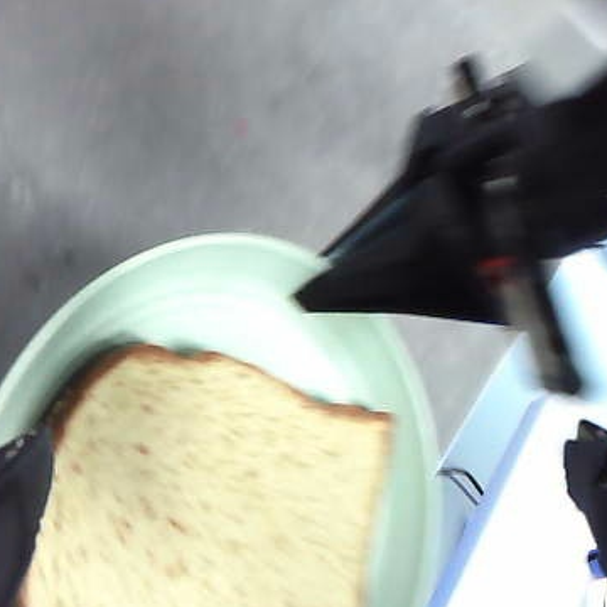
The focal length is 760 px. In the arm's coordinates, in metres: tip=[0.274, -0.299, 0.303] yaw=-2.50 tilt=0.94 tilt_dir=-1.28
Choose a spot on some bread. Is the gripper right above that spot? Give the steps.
Bread: at (209, 530)
Where the gripper would land: (132, 573)
Gap right in the picture ≈ 0.024 m
Gap up in the picture ≈ 0.016 m
Picture right, in the arm's axes = (cos(yaw), sin(yaw)) = (cos(-2.50), sin(-2.50)) = (-0.801, -0.598)
Picture up, in the arm's axes = (-sin(yaw), cos(yaw)) = (0.598, -0.801)
Move = gap right × picture right + gap up × picture up = 0.024 × (-0.801, -0.598) + 0.016 × (0.598, -0.801) = (-0.010, -0.027) m
New position = tip + move = (0.274, -0.299) + (-0.010, -0.027) = (0.264, -0.326) m
Length of the move = √((-0.010)² + (-0.027)²) = 0.029 m
Lined up (within 0.02 m)? 0.029 ≥ 0.02, so no
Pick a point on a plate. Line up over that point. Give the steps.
Plate: at (186, 268)
Where the gripper would land: (132, 573)
Gap right in the picture ≈ 0.003 m
Gap up in the picture ≈ 0.101 m
Picture right, in the arm's axes = (cos(yaw), sin(yaw)) = (cos(-2.50), sin(-2.50)) = (-0.801, -0.598)
Picture up, in the arm's axes = (-sin(yaw), cos(yaw)) = (0.598, -0.801)
Move = gap right × picture right + gap up × picture up = 0.003 × (-0.801, -0.598) + 0.101 × (0.598, -0.801) = (0.058, -0.083) m
New position = tip + move = (0.274, -0.299) + (0.058, -0.083) = (0.332, -0.382) m
Length of the move = √(0.058² + (-0.083)²) = 0.101 m
Lined up already (within 0.02 m)? 0.101 ≥ 0.02, so no
